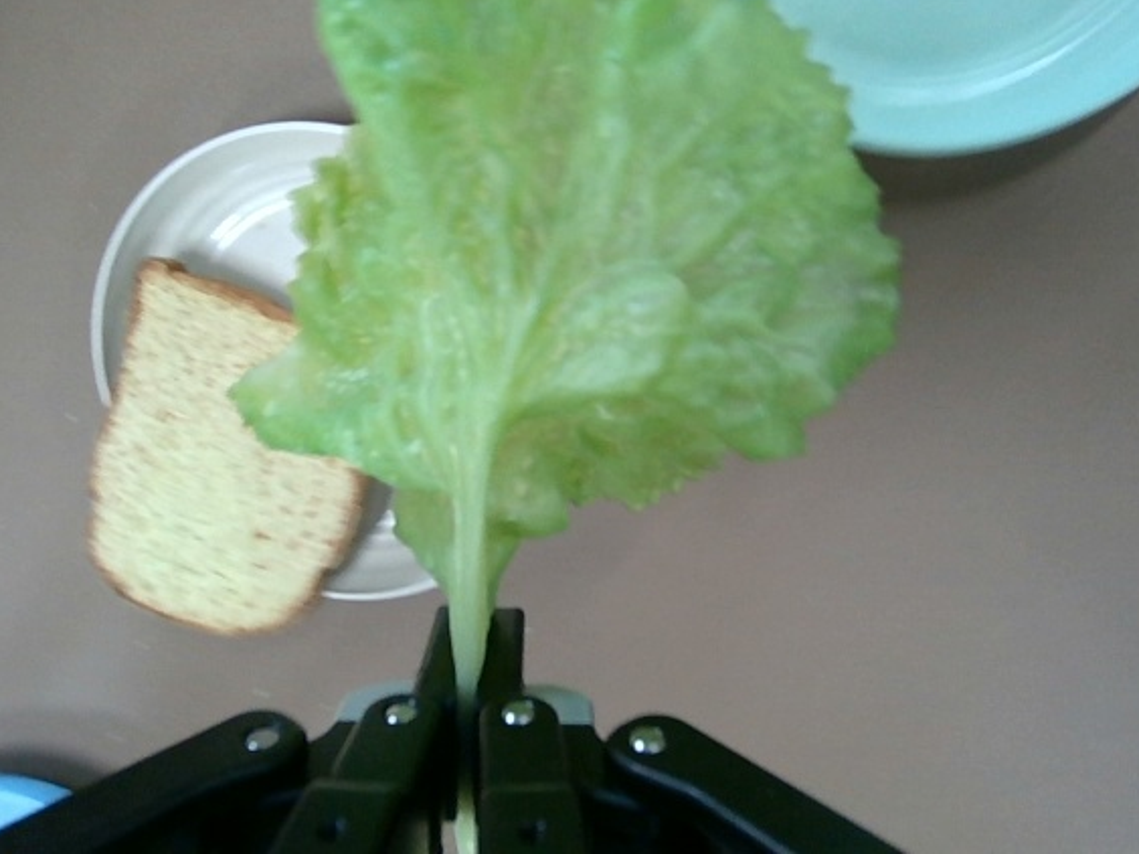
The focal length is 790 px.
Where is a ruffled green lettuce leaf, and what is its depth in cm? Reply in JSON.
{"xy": [571, 288], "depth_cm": 12.9}
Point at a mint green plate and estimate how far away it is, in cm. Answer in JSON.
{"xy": [935, 5], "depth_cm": 25.8}
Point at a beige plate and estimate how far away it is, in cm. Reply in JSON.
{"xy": [229, 209], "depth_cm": 31.6}
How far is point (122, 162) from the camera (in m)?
0.33
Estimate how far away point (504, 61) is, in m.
0.13
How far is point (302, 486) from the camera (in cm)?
31.5
